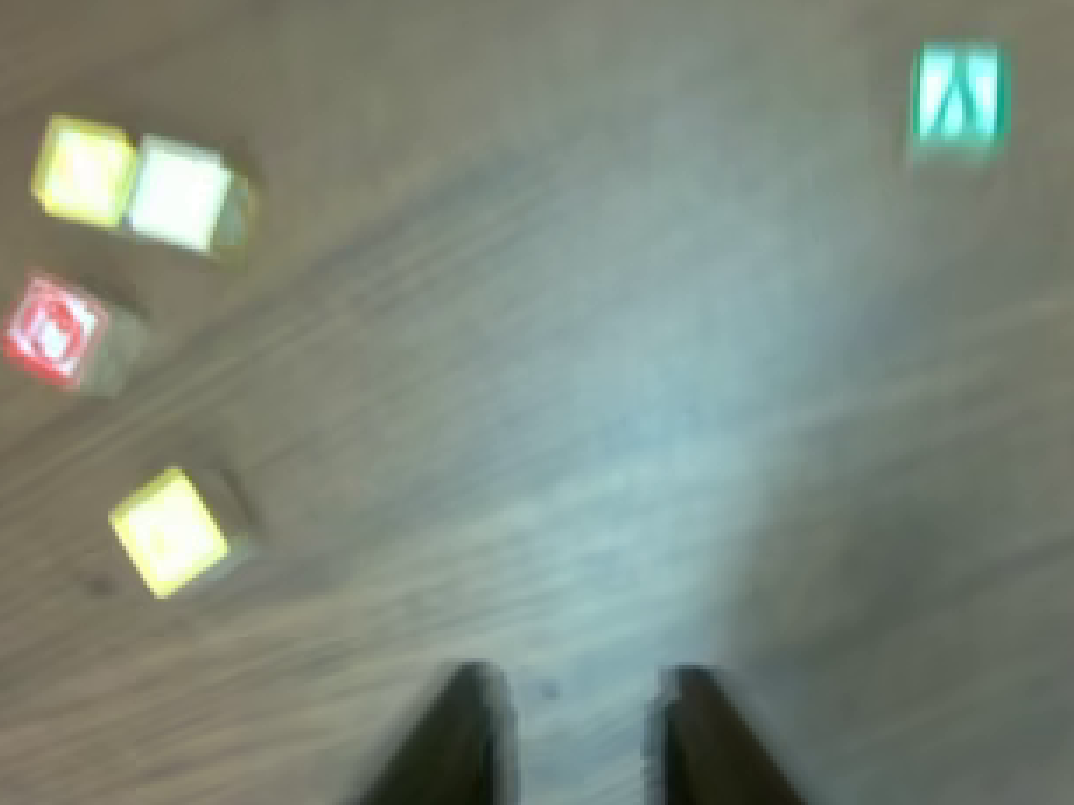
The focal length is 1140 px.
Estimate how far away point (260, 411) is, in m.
0.406
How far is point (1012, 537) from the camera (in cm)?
36.4
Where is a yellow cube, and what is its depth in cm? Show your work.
Location: (169, 530)
Endpoints: (142, 492), (198, 576)
Span in pixels = √((198 - 142)² + (576 - 492)²) = 101 px
True span ≈ 3.4 cm
Distance = focal length × true span / span in pixels = 1140 × 3.4 / 101 = 38.4 cm
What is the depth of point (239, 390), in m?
0.408
